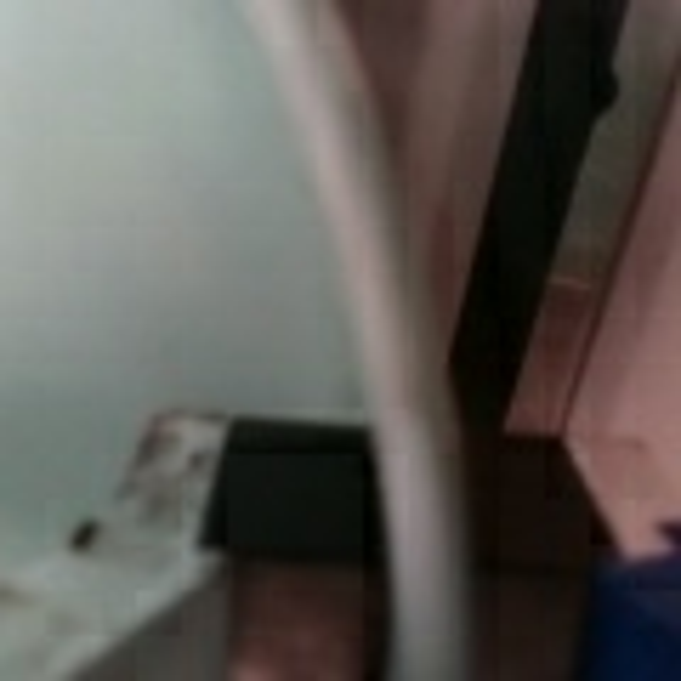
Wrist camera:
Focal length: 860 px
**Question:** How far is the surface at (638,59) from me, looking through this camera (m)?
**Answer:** 0.162

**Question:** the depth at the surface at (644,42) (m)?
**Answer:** 0.161

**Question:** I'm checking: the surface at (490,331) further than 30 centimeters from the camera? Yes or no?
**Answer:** No.

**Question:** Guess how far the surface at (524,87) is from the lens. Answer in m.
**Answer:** 0.170

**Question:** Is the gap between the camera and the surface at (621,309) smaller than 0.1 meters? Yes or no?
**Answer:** No.

